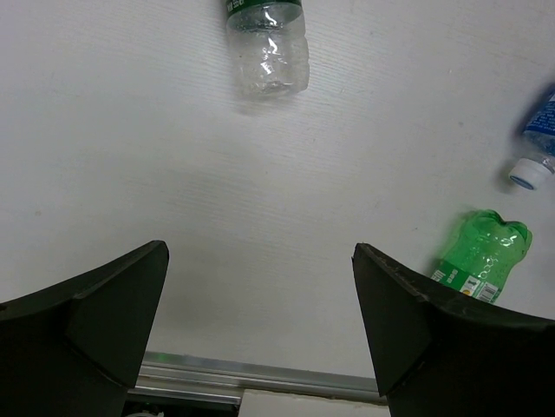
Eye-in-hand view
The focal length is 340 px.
Along where the gripper points, the separation between its tips and the dark green label at pixel <447, 274> is 87 mm.
In the gripper's forward direction, the gap from the tips to the green bottle measures 102 mm.
I need to move sideways to line up with the green bottle, and the move is 217 mm to the right.
Relative to the jaws, the side-to-side position of the dark green label at pixel <447, 274> is 183 mm to the right.
For the fingers to line up with the white cap, the hand should shift 261 mm to the right.
Measured along the approach axis, the fingertips are short of the white cap by 162 mm.
